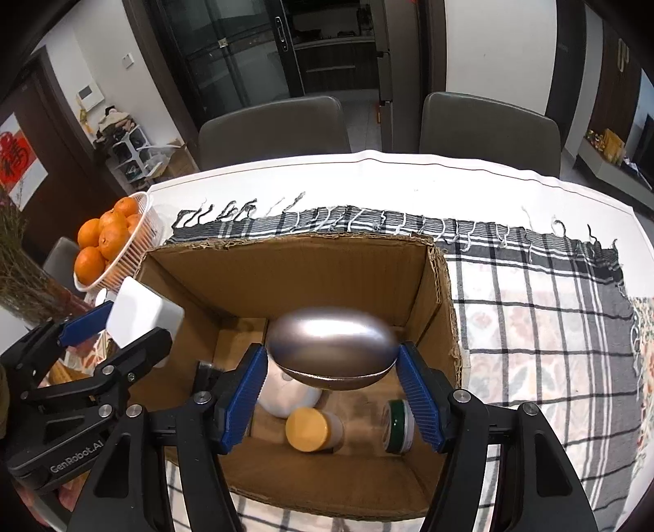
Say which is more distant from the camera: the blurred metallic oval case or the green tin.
green tin
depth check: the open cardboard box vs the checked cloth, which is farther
checked cloth
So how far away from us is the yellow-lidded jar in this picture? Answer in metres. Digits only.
0.182
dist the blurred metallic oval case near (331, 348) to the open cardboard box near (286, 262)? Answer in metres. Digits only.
0.088
